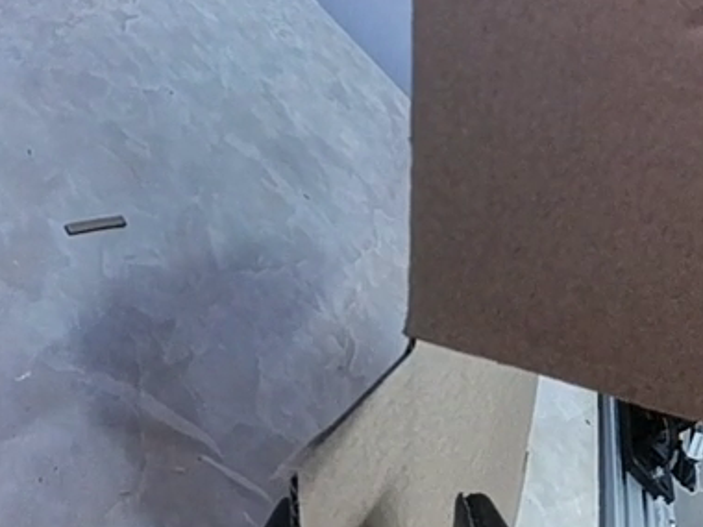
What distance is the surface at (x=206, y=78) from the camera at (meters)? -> 0.386
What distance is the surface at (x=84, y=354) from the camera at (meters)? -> 0.215
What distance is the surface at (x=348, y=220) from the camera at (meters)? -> 0.406
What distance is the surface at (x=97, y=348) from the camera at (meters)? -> 0.221
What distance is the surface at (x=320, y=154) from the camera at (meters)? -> 0.434
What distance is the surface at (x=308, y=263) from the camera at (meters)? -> 0.347
